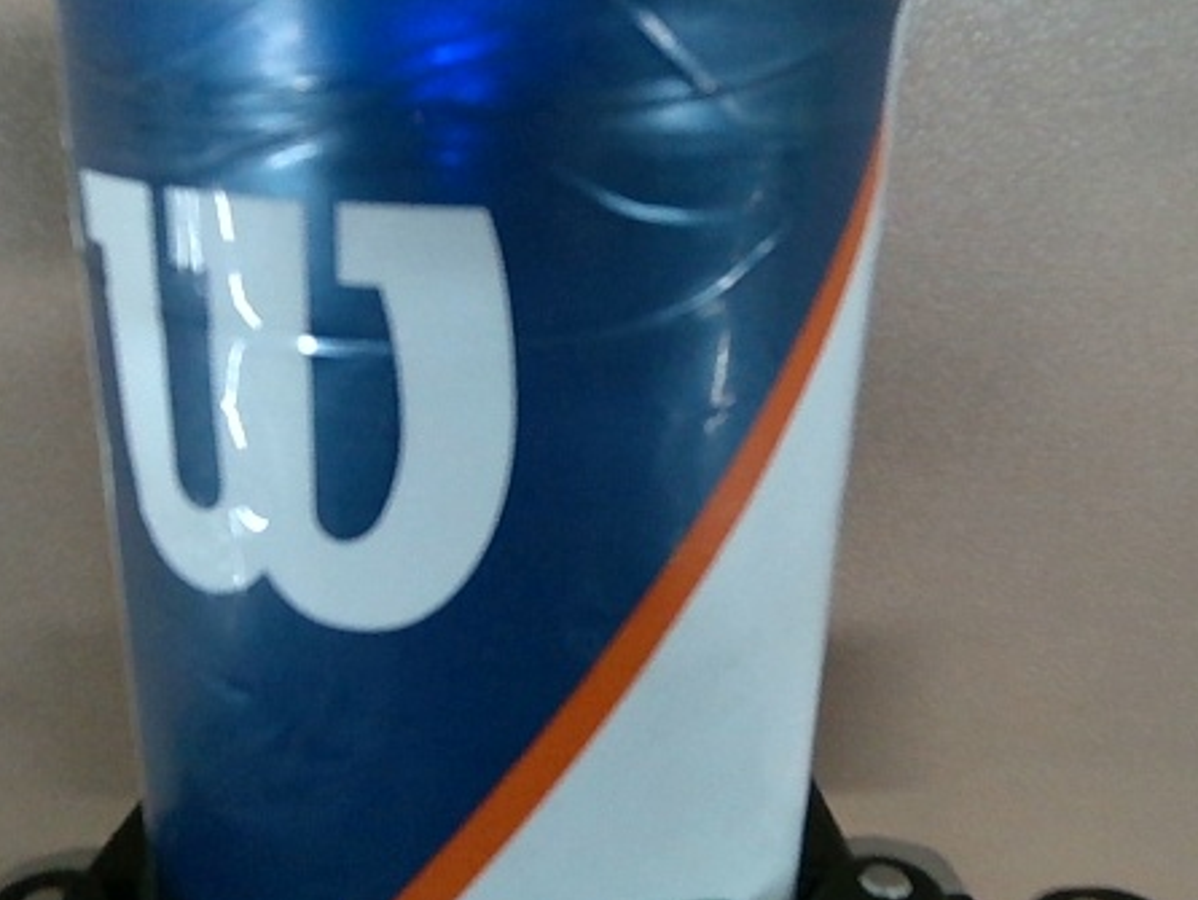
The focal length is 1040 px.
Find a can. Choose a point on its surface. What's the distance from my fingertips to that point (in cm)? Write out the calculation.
Where the fingertips would meet: pixel (490, 764), depth ≈ 16.4 cm
Can: pixel (479, 124), depth ≈ 7.4 cm
Forward = object depth - fingertip depth = 7.4 - 16.4 = -9.0 cm
Right of the fingertips ≈ 0.5 cm
Down from the fingertips ≈ -7.8 cm
Straight-line distance = √(forward² + right² + down²) = √((-9.0)² + 0.5² + (-7.8)²) = 11.9 cm
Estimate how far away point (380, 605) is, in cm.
8.4
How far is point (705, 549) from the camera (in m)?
0.089
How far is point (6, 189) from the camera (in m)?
0.136
